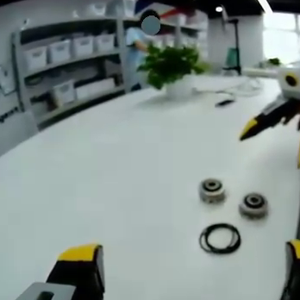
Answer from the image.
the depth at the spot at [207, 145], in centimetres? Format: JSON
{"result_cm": 42.1}
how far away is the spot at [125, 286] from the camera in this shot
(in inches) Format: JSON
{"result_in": 6.5}
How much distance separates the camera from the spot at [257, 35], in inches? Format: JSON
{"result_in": 135.8}
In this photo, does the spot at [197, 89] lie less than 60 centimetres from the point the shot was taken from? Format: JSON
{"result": false}
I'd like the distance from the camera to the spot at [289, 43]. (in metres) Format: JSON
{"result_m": 2.930}
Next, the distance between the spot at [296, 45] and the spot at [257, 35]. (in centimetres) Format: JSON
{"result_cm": 106.9}
